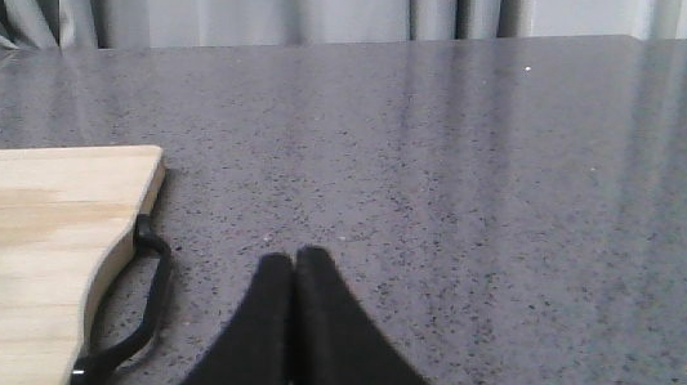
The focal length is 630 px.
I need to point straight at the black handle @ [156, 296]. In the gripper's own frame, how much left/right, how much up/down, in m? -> left 0.057 m; down 0.085 m
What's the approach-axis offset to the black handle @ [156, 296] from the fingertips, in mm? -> roughly 120 mm
